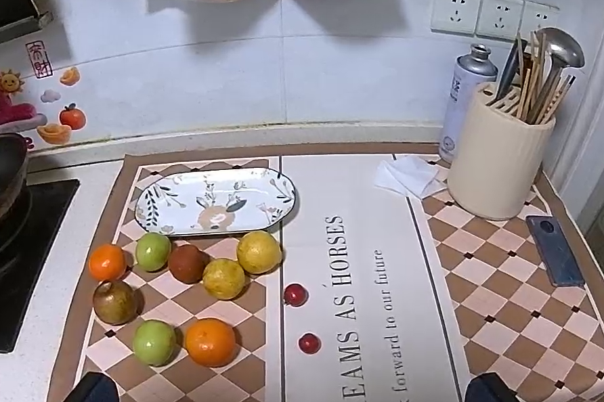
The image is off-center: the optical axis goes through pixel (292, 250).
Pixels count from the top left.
in camera coordinates (x forward, y right, z up), what is the position of the phone? use cm.
62.0, 45.7, 0.9
